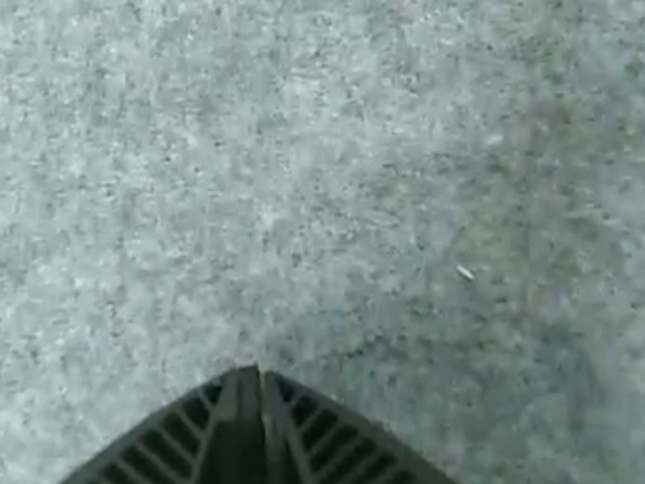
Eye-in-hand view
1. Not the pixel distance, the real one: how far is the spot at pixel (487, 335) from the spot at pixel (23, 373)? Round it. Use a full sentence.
The 3D distance between the spot at pixel (487, 335) and the spot at pixel (23, 373) comes to 9 cm.
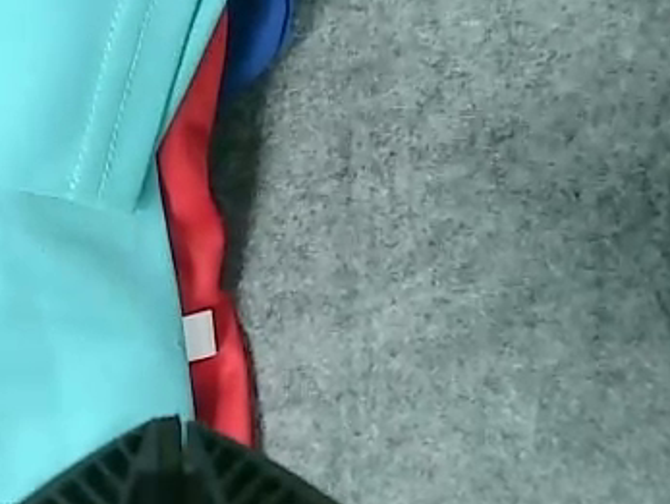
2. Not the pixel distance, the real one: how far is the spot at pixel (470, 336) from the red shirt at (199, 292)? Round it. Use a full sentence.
The 3D distance between the spot at pixel (470, 336) and the red shirt at (199, 292) comes to 8 cm.
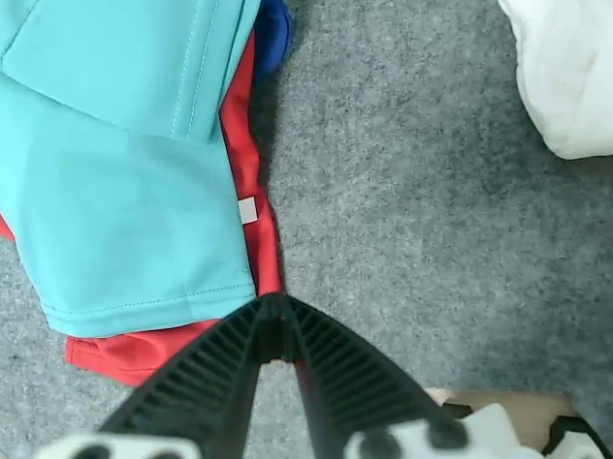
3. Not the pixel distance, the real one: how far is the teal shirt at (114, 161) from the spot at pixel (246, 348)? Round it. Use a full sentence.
The 3D distance between the teal shirt at (114, 161) and the spot at pixel (246, 348) comes to 14 cm.
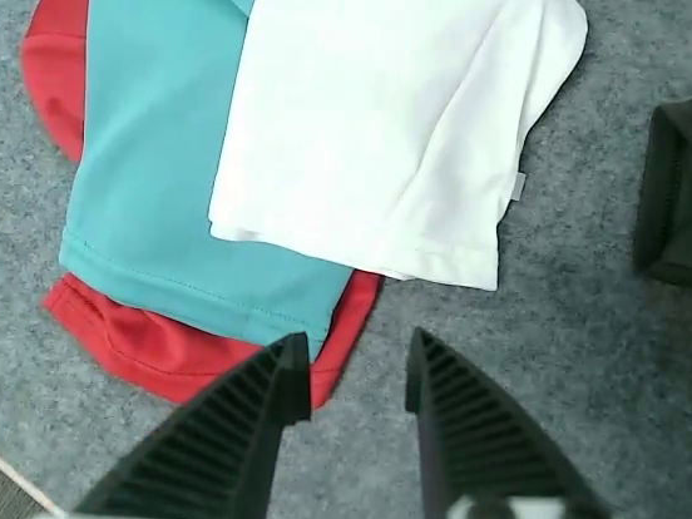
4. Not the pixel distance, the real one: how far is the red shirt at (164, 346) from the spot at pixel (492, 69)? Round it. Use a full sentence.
The 3D distance between the red shirt at (164, 346) and the spot at pixel (492, 69) comes to 20 cm.
